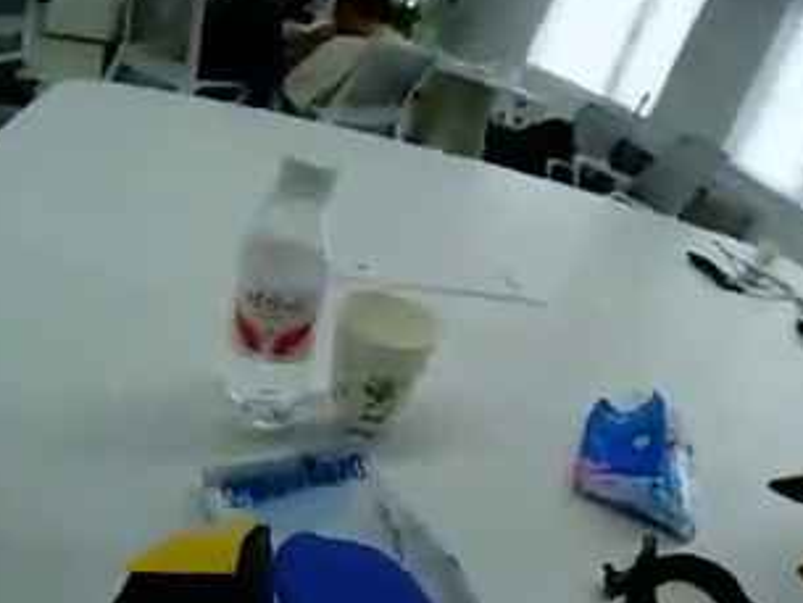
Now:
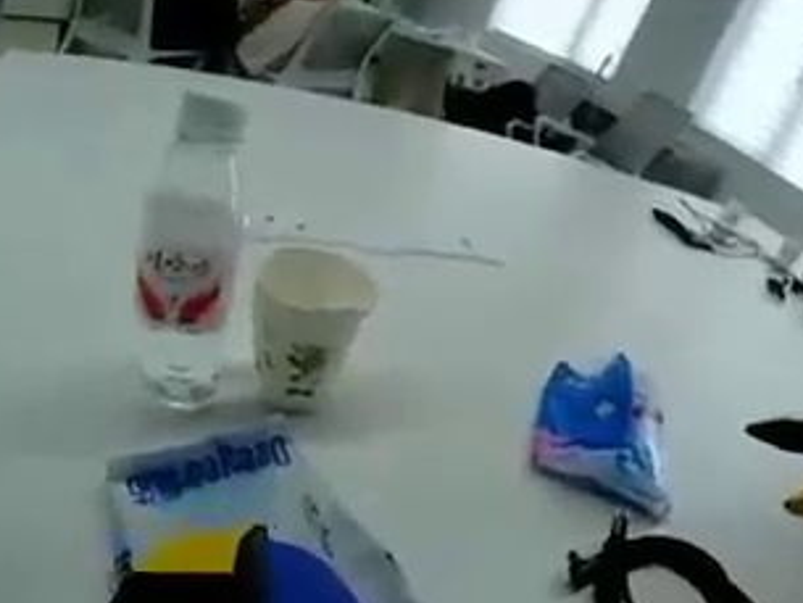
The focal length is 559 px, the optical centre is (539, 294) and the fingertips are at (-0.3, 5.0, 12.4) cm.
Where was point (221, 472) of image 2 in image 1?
[306, 483]
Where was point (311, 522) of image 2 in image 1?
[385, 527]
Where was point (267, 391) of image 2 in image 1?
[342, 415]
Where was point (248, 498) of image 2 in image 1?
[328, 506]
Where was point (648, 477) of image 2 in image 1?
[678, 503]
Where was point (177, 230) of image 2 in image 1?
[274, 273]
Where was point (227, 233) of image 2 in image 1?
[318, 277]
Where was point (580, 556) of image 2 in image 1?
[615, 569]
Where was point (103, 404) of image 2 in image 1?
[190, 420]
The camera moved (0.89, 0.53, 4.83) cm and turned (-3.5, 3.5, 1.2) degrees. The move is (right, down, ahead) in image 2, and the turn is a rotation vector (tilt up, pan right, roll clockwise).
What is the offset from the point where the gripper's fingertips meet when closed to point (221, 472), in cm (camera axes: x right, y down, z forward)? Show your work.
Match in image 1: (306, 483)
Lens distortion: too large to triangulate
Estimated depth ≈ 23.2 cm
Right of the camera ≈ -15.6 cm
Down from the camera ≈ 8.7 cm
From the fingertips = (right, down, depth) − fingertips = (-15.6, 8.7, 23.2) − (-0.3, 5.0, 12.4) = (-15.3, 3.7, 10.8) cm
Would closing now pinch that exact spot? no
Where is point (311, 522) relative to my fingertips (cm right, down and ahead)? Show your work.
Match in image 1: (385, 527)
Lens distortion: too large to triangulate
Estimated depth ≈ 23.9 cm
Right of the camera ≈ -11.1 cm
Down from the camera ≈ 11.1 cm
From the fingertips = (right, down, depth) − fingertips = (-11.1, 11.1, 23.9) − (-0.3, 5.0, 12.4) = (-10.8, 6.1, 11.5) cm
Would closing now pinch that exact spot? no
